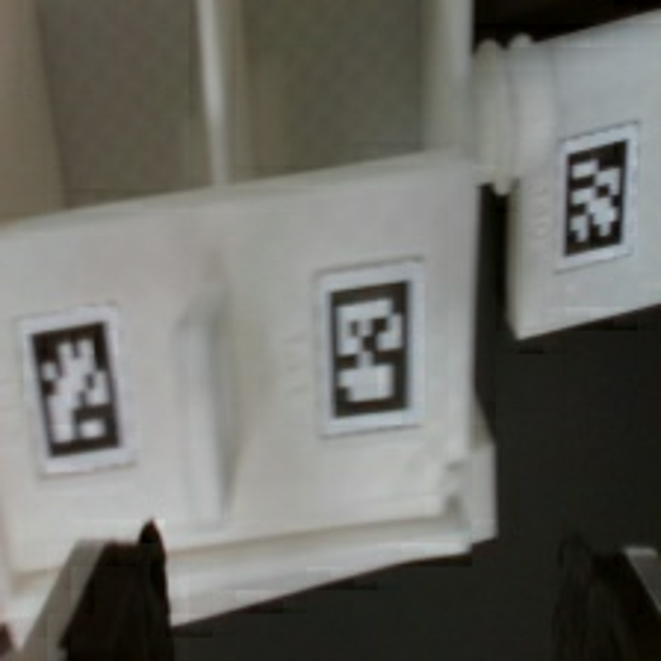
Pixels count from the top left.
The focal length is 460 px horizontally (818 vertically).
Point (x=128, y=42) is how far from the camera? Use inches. roughly 6.0in
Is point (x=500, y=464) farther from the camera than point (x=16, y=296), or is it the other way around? point (x=500, y=464)
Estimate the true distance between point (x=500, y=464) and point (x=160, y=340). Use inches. roughly 5.4in
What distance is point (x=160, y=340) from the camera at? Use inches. roughly 4.6in
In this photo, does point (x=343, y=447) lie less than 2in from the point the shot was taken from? no
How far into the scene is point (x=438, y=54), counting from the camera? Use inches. roughly 5.1in
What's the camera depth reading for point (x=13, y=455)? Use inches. roughly 4.8in
